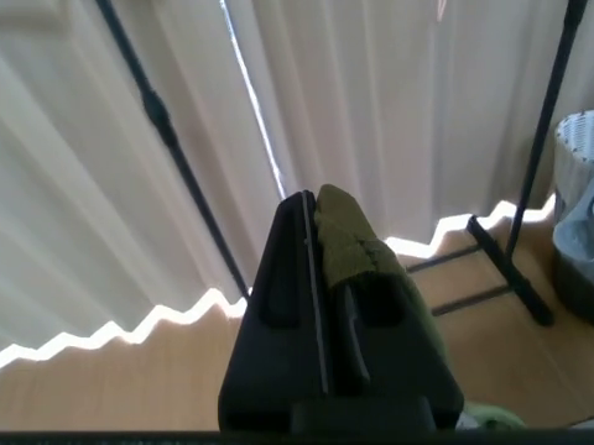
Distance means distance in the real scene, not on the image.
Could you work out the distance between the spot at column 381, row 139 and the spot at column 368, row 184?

It's about 137 millimeters.

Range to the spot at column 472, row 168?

It's about 1167 millimeters away.

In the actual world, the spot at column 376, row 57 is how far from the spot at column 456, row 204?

It comes to 609 millimeters.

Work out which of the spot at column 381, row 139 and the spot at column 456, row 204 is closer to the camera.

Looks like the spot at column 381, row 139.

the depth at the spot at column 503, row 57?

Maybe 921 millimeters.

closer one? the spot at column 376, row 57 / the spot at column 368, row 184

Closer: the spot at column 376, row 57

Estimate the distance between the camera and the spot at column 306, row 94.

880 millimeters or so.

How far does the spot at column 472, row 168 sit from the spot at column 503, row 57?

About 332 millimeters, straight-line.

